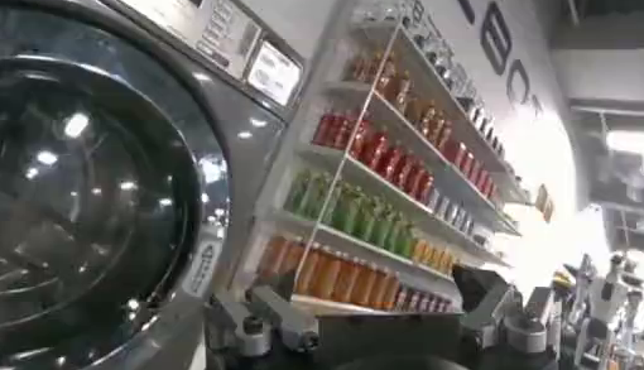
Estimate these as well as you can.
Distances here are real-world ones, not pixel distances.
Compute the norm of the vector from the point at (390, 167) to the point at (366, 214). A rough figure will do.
0.3 metres

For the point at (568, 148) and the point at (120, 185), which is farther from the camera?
the point at (568, 148)

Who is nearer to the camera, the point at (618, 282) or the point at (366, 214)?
the point at (366, 214)

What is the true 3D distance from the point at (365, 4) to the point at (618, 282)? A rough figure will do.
3.8 metres

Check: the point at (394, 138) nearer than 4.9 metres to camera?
yes

